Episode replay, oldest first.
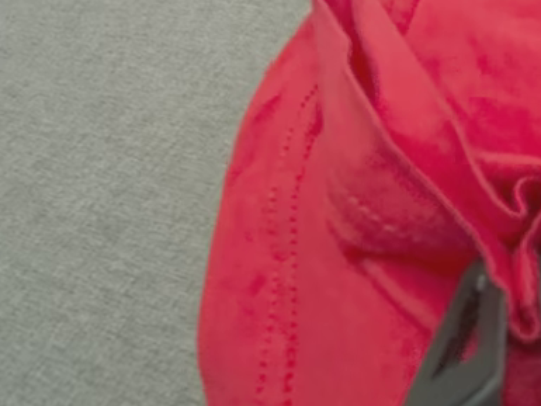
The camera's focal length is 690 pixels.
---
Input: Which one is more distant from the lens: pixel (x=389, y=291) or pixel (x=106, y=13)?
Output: Pixel (x=106, y=13)
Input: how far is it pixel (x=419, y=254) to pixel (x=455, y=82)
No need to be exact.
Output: About 38mm
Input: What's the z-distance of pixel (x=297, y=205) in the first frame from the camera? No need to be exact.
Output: About 134mm
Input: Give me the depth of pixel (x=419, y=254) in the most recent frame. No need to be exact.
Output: About 114mm
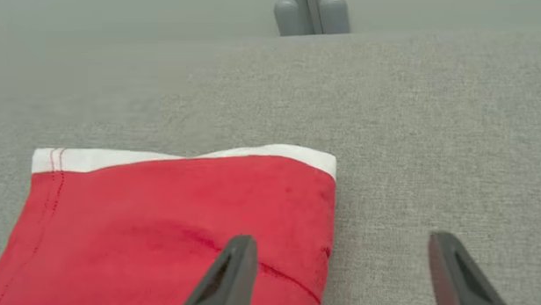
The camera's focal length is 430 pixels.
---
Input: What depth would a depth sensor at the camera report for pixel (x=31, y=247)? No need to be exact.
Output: About 216mm
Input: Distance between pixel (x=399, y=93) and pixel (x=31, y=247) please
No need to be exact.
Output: About 230mm
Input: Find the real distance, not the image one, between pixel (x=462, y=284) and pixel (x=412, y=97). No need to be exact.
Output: About 219mm
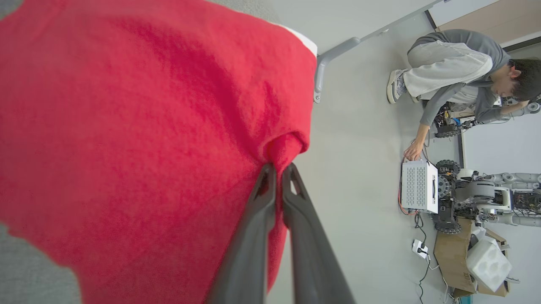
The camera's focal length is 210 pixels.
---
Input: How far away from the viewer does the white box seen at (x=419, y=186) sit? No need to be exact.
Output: About 1383mm
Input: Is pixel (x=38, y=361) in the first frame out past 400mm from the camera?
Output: No
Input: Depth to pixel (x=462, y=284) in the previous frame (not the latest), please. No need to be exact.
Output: About 83mm
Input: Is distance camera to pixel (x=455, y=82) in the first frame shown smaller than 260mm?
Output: Yes
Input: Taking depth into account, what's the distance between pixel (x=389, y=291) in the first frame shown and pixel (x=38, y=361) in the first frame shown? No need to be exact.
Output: About 121mm
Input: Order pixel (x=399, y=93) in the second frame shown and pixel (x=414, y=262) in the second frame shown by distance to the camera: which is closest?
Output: Pixel (x=414, y=262) in the second frame shown
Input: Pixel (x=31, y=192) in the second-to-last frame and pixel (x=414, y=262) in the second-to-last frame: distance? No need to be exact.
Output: About 202mm
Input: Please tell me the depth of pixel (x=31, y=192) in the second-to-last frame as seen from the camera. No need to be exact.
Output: About 242mm
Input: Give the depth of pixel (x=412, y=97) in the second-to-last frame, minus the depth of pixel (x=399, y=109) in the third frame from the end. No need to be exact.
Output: 169mm
